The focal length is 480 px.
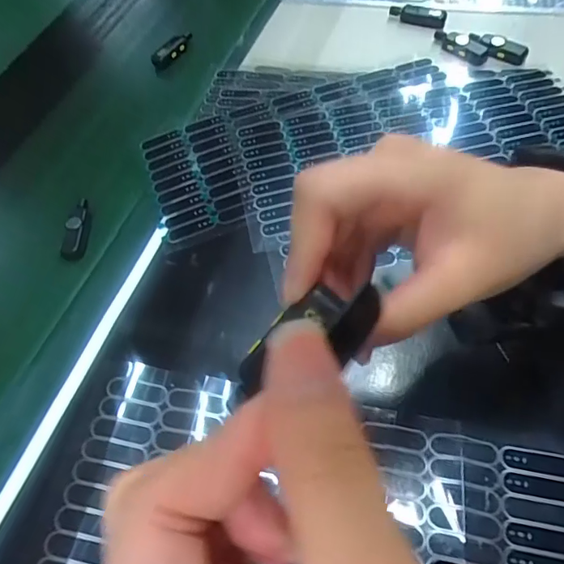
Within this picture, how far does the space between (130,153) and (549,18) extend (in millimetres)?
761

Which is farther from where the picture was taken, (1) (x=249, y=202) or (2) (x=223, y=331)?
(1) (x=249, y=202)

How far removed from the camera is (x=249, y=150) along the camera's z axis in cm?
41.2

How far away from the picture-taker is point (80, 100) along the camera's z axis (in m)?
0.909

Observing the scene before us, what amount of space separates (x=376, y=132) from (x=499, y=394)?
23.2cm

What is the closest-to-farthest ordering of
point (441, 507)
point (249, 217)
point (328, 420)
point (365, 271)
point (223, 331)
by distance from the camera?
point (328, 420), point (365, 271), point (441, 507), point (223, 331), point (249, 217)

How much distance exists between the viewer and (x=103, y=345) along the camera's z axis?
335 mm

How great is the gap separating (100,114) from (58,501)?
0.825 meters

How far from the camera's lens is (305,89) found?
451mm

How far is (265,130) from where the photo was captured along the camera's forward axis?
1.390 feet

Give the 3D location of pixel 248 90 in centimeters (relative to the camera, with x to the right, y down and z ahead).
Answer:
(-3.2, -18.3, 46.0)

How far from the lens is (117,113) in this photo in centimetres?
93.4

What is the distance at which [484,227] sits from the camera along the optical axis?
15.8 cm

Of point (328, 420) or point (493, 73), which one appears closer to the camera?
point (328, 420)

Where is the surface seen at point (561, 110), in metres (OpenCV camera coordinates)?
(0.239, -0.146, 0.412)

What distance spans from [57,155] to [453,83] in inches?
31.94

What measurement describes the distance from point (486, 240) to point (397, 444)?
0.167 metres

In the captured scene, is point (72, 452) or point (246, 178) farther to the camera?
point (246, 178)

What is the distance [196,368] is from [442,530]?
0.173m

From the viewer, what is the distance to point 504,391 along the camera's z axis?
1.005 feet

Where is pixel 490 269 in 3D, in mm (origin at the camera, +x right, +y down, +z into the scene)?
(70, -4, 162)

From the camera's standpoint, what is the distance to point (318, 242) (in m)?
0.152

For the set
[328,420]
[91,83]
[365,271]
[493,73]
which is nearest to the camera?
[328,420]
